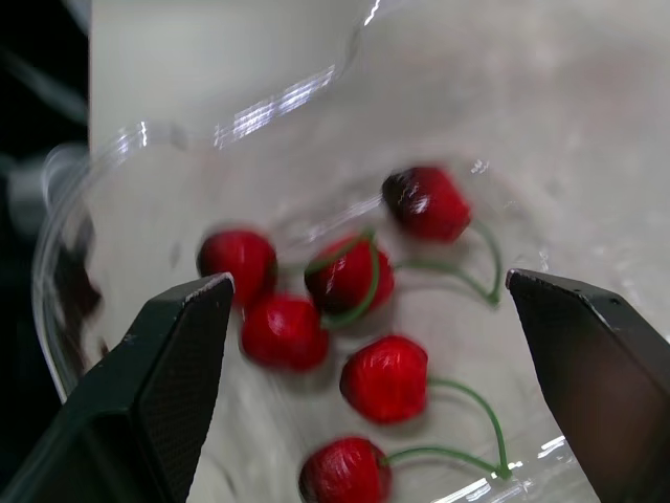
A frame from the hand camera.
Prompt: Work out how far the stem located at (433, 381) is from the camera's viewpoint.
Response: 15.0 cm

Prompt: open gripper how much for the cherry located at (285, 335)?
Response: 3.0 cm

Prompt: Please compute the straight-line distance between the stem located at (433, 381) and the cherry located at (285, 335).
Response: 5.8 cm

